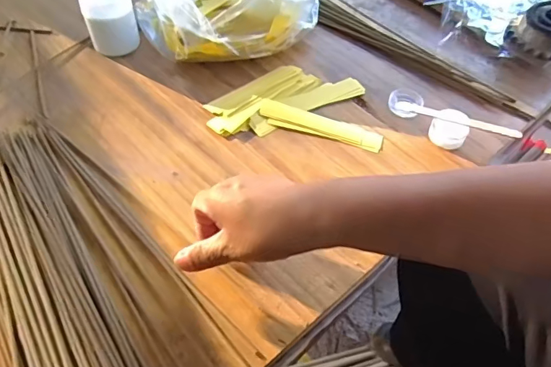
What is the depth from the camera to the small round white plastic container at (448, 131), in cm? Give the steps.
Opposite edges: (428, 129), (470, 129)
Actual size across the line of sight ≈ 4.4 cm
Size in pixels = 470 - 428 = 42 px
Focal length ≈ 450 px
Distance from the camera = focal length × actual size / size in pixels = 450 × 4.4 / 42 = 47.1 cm
